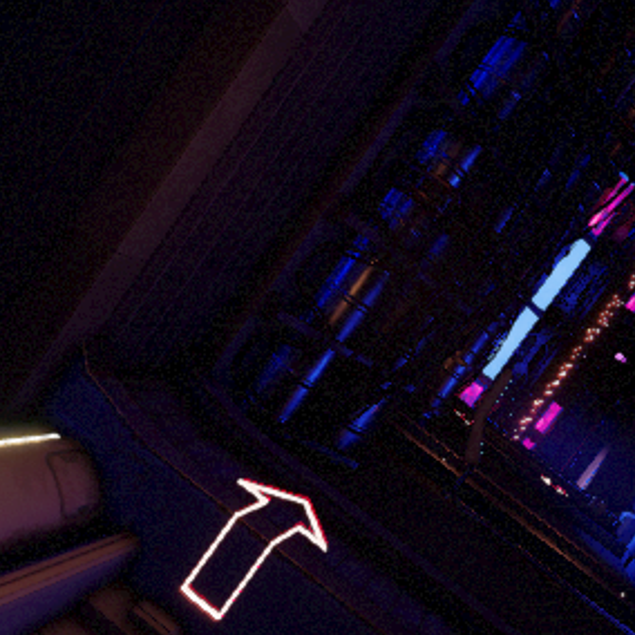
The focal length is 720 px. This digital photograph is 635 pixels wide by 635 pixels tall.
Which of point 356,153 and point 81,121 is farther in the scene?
point 356,153

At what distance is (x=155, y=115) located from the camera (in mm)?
6618

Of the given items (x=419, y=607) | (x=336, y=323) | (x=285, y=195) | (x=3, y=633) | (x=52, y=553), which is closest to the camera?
(x=3, y=633)

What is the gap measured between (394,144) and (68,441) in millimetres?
5488

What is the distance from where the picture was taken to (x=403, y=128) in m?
9.64

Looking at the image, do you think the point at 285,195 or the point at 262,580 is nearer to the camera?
the point at 262,580

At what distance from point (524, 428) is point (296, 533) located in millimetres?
48572

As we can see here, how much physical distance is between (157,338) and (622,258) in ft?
122

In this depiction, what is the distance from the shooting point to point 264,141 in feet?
24.7

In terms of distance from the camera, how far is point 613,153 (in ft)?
60.5

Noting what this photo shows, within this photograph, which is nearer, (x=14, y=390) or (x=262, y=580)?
(x=262, y=580)

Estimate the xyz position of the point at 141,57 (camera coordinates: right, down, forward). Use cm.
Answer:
(-142, -222, 685)

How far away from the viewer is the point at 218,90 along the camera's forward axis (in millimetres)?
6466

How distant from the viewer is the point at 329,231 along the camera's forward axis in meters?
9.99

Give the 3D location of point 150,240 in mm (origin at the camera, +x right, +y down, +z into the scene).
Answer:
(-1411, -657, 6933)

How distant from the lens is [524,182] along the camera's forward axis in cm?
1050

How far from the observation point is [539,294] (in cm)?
3975

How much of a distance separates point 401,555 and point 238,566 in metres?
2.41

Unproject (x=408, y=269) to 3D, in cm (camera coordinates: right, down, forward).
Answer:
(125, -61, 945)

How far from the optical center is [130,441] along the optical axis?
22.5 feet

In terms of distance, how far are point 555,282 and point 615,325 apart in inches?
616

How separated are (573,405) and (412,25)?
162 ft

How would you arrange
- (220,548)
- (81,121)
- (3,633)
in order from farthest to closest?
(81,121)
(220,548)
(3,633)
